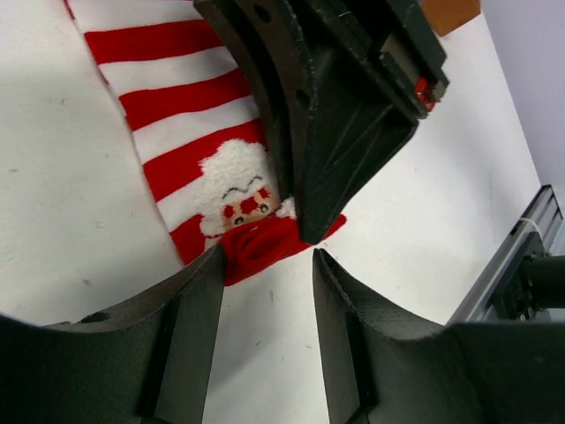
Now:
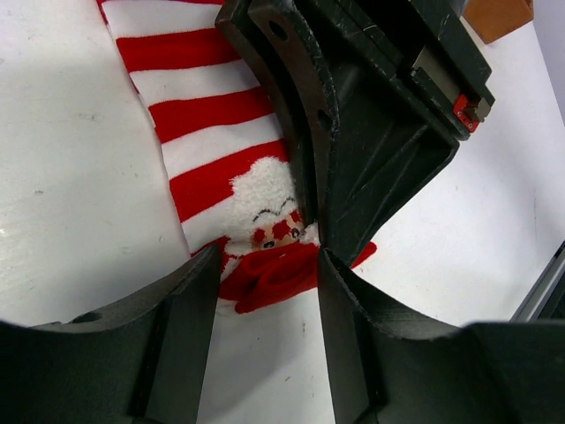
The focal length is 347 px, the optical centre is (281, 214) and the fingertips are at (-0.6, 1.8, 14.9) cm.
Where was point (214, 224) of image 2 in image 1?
[186, 203]
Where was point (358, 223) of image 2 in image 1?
[331, 196]
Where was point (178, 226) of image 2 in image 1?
[153, 206]
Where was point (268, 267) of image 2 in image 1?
[245, 244]
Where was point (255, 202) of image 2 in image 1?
[223, 181]
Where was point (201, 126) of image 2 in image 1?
[170, 113]
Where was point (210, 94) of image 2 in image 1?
[178, 84]
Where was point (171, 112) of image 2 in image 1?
[141, 101]
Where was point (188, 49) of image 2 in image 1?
[156, 42]
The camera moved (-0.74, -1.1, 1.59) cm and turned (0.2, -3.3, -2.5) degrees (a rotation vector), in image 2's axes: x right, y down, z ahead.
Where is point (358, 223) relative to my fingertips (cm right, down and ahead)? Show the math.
Same point in image 1: (331, 196)
Lens distortion: small
With the camera's turn undone = (331, 196) rotated by (-0.2, 3.3, 2.5) degrees = (352, 200)
Parallax in y = 200 - 223 = -23 px
Pixels from centre = 200 - 214 = -14 px
Depth = (focal length * move down - pixels from centre * move ahead) / parallax = (347 * (-1.1) - (-14) * 1.59) / (-23) = (-381.7 - (-22.26)) / (-23) = -359.44 / (-23) = 15.6 cm
Right of the camera = (x - centre x) * depth / focal length = (358 - 281) * 15.6 / 347 = 3.5 cm
Down from the camera = (y - centre y) * depth / focal length = (223 - 214) * 15.6 / 347 = 0.4 cm
From the fingertips = (right, down, depth) - fingertips = (3.5, 0.4, 15.6) - (-0.6, 1.8, 14.9) = (4.1, -1.4, 0.7) cm
Between the fingers? no
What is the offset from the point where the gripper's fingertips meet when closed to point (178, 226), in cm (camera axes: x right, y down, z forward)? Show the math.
Same point in image 1: (153, 206)
Lens distortion: small
With the camera's turn undone = (153, 206) rotated by (-0.2, 3.3, 2.5) degrees = (176, 202)
Parallax in y = 202 - 226 = -24 px
Pixels from centre = 202 - 214 = -12 px
Depth = (focal length * move down - pixels from centre * move ahead) / parallax = (347 * (-1.1) - (-12) * 1.59) / (-24) = (-381.7 - (-19.08)) / (-24) = -362.62 / (-24) = 15.1 cm
Right of the camera = (x - centre x) * depth / focal length = (178 - 281) * 15.1 / 347 = -4.5 cm
Down from the camera = (y - centre y) * depth / focal length = (226 - 214) * 15.1 / 347 = 0.5 cm
From the fingertips = (right, down, depth) - fingertips = (-4.5, 0.5, 15.1) - (-0.6, 1.8, 14.9) = (-3.9, -1.3, 0.2) cm
Between the fingers? maybe
